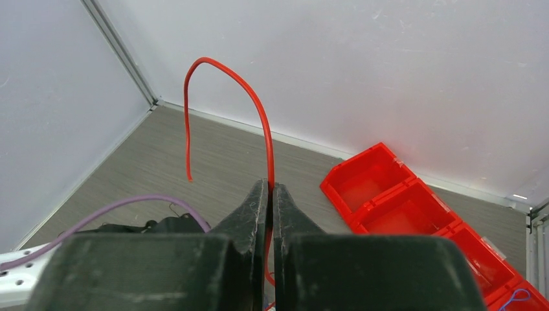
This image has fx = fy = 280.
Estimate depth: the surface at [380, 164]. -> It's about 70 centimeters away.
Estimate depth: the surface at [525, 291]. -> It's about 46 centimeters away.
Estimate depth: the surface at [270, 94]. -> It's about 74 centimeters away.
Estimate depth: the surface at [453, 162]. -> It's about 64 centimeters away.
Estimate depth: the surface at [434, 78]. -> It's about 51 centimeters away.
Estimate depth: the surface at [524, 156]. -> It's about 55 centimeters away.
